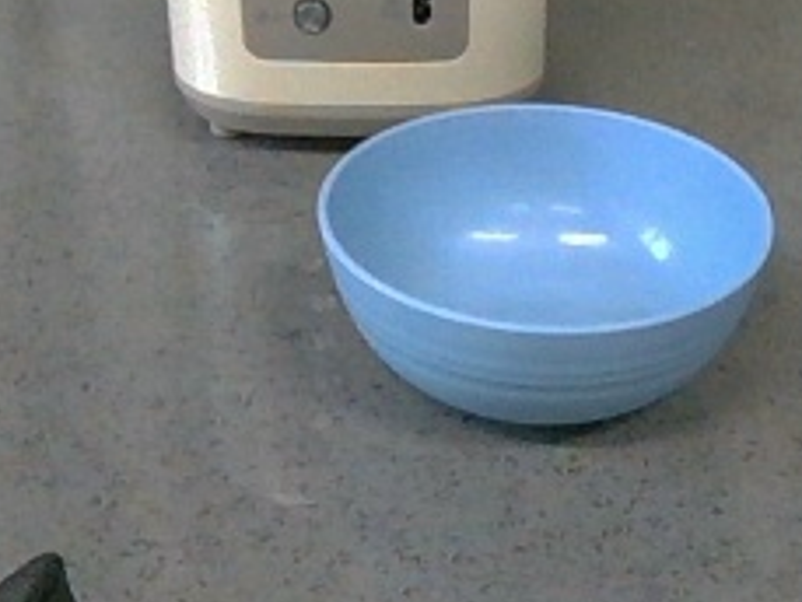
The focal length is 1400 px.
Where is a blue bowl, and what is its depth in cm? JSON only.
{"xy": [551, 260], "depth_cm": 47.8}
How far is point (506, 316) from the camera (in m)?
0.464
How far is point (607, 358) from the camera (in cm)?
37.4
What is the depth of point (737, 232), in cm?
42.9
